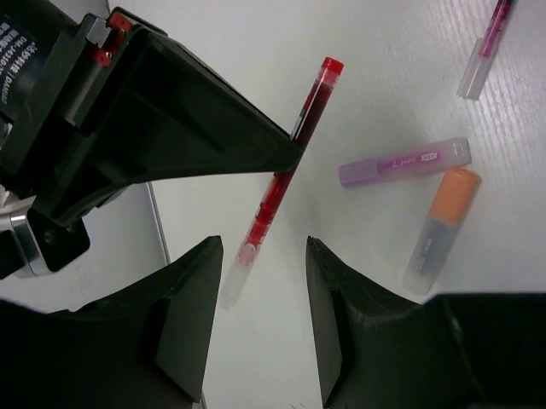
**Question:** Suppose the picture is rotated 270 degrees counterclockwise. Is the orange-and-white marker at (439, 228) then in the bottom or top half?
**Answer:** bottom

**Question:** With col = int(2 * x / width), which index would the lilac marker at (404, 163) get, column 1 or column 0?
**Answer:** column 1

